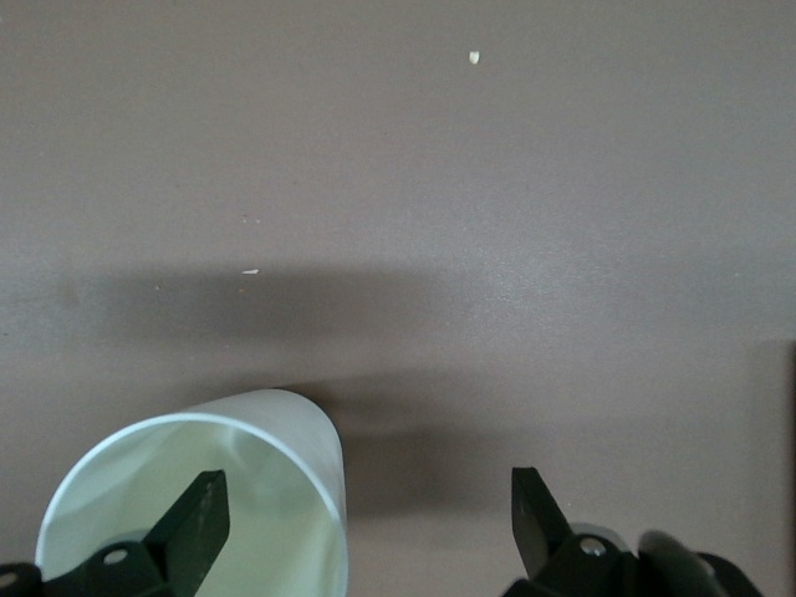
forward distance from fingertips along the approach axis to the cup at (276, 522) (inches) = 1
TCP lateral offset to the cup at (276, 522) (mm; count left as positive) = 40
